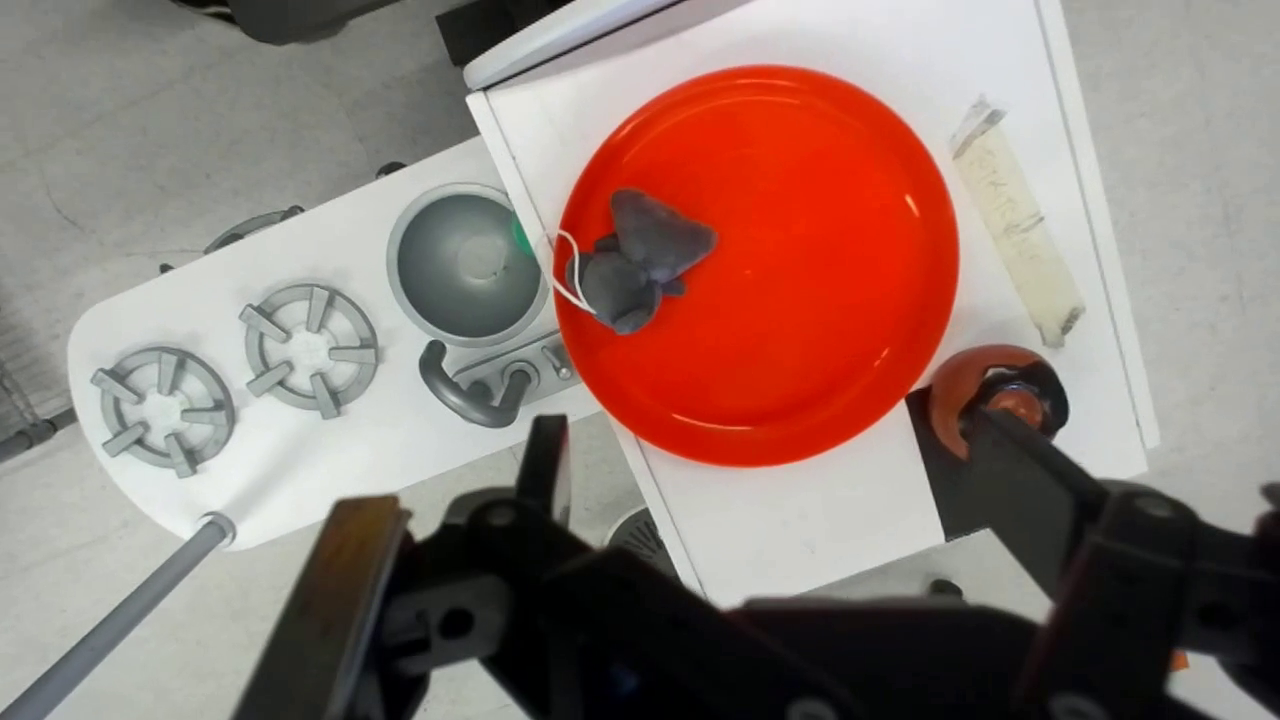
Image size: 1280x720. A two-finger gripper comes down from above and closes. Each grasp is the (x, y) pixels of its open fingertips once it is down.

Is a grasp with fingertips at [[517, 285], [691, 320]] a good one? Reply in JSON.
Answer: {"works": true}

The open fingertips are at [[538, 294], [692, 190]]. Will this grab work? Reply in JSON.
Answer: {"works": false, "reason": "off_balance"}

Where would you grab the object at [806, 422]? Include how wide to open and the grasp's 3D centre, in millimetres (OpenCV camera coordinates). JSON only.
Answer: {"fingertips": [[583, 129], [710, 275]], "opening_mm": 87, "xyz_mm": [5, -71, 334]}

